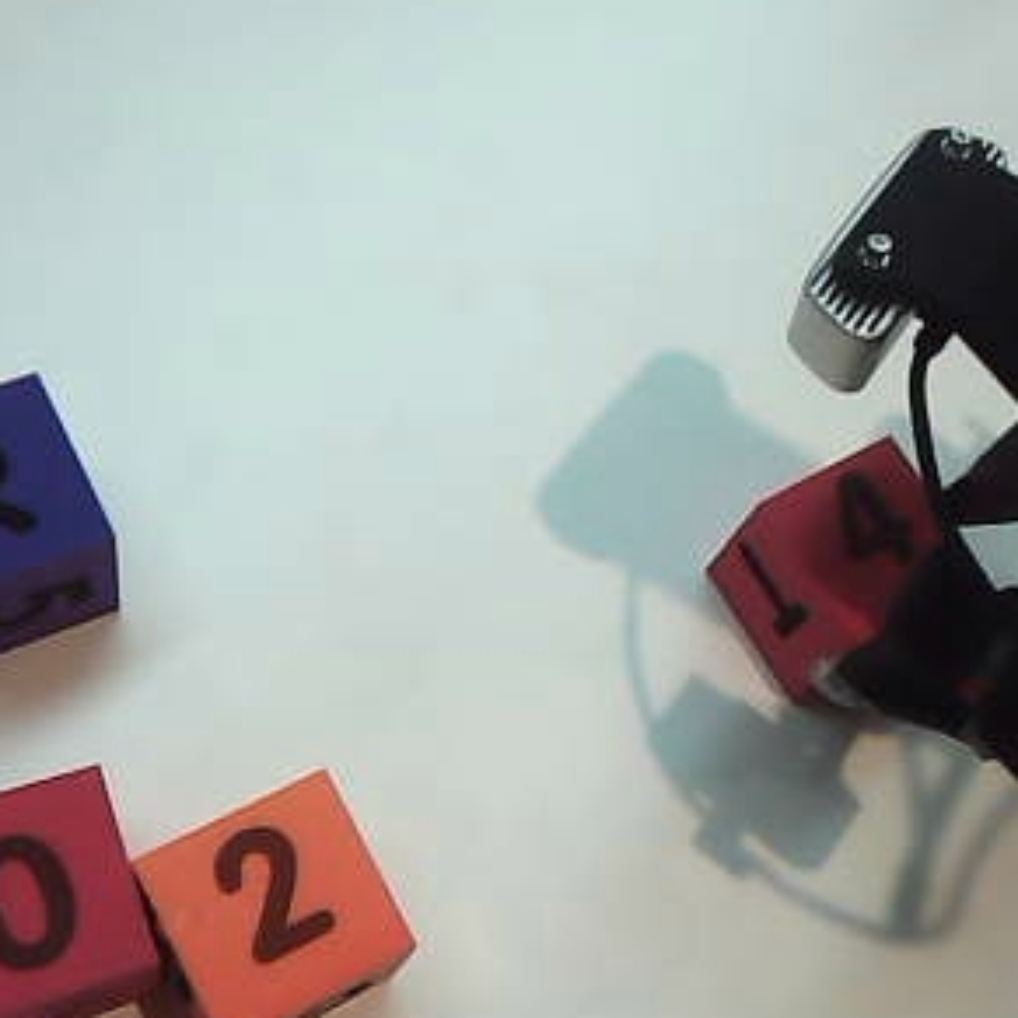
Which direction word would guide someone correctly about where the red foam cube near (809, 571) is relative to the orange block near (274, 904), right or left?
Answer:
right
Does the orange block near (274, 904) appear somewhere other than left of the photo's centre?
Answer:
no
